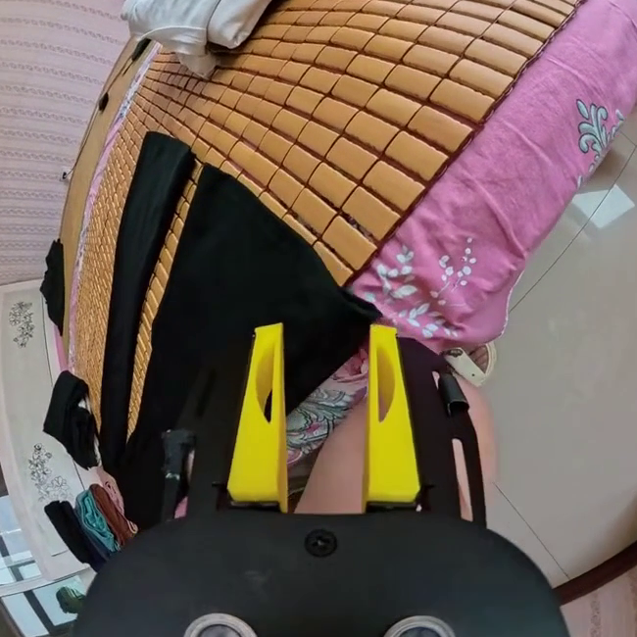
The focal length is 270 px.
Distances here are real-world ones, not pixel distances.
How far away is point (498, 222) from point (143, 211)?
0.410 meters

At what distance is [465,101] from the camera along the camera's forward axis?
115 mm

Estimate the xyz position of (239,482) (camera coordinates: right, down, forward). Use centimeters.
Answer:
(-2.0, 4.0, 5.9)

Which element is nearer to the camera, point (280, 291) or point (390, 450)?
point (390, 450)

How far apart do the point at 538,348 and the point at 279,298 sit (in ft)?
1.829

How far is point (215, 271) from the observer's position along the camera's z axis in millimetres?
235

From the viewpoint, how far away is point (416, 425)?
72 mm

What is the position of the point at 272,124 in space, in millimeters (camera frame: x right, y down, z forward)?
(-39, -162, 197)

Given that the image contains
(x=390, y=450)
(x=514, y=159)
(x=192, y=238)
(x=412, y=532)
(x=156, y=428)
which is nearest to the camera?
(x=412, y=532)

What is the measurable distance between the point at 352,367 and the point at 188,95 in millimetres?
410

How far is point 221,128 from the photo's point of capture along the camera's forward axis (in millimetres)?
238

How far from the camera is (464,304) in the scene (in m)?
0.156

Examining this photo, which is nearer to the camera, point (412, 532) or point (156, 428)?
point (412, 532)

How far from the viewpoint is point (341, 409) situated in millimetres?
209

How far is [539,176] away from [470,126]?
0.159 ft

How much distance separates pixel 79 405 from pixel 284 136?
3.315ft

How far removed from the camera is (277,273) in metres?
0.197

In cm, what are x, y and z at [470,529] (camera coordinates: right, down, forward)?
(3.2, 4.4, 4.2)

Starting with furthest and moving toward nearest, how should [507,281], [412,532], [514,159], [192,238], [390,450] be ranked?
[192,238] → [507,281] → [514,159] → [390,450] → [412,532]

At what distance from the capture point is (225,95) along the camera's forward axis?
23.3 cm

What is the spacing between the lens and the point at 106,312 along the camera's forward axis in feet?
1.643

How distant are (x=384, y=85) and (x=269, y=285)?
164 millimetres
